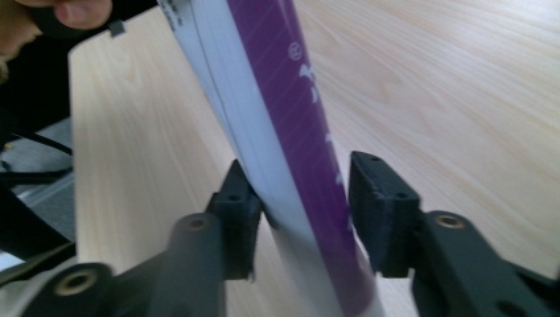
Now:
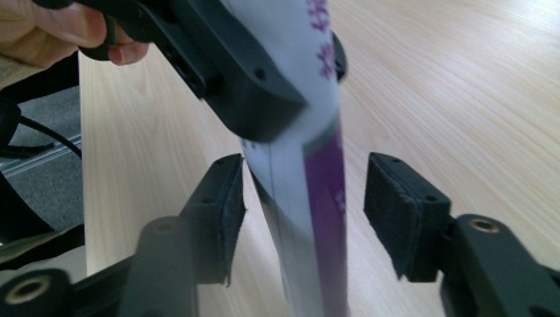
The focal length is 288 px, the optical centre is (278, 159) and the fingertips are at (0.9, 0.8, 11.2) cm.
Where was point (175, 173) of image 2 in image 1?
[172, 165]
